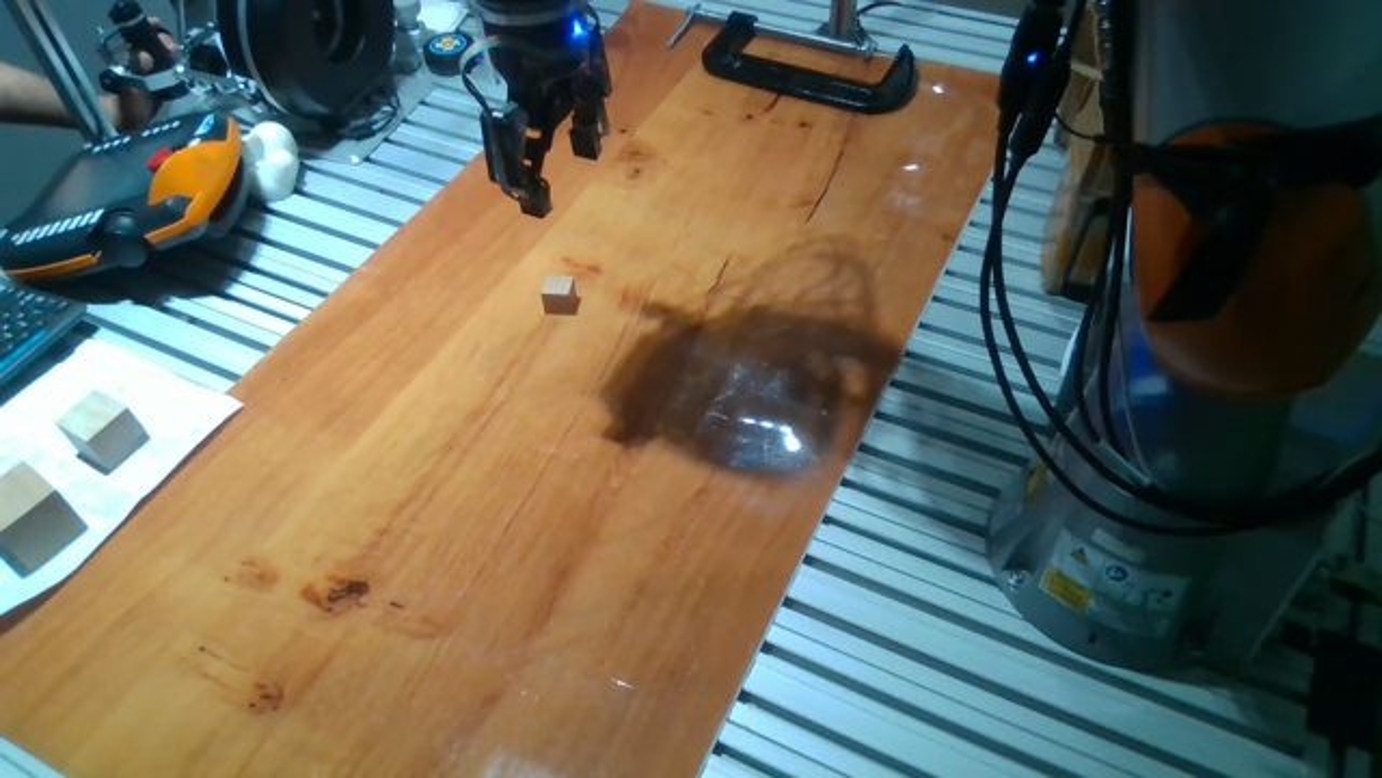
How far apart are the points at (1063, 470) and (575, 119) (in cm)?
48.5
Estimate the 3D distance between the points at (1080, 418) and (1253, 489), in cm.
11.5
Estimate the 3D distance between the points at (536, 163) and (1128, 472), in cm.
48.8
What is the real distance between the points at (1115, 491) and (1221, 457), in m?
0.068
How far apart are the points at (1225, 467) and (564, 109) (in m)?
0.546
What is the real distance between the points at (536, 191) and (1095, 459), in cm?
46.6
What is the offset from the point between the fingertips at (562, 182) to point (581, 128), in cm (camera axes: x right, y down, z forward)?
1.6, -4.7, 0.5
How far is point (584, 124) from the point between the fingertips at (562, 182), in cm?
5.3
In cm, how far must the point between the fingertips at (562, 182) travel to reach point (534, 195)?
5.3
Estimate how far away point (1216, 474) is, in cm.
64.8
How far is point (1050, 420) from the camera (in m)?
0.730
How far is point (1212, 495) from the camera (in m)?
0.648
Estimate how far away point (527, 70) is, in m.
0.728
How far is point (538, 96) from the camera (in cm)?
75.5
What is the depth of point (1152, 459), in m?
0.659
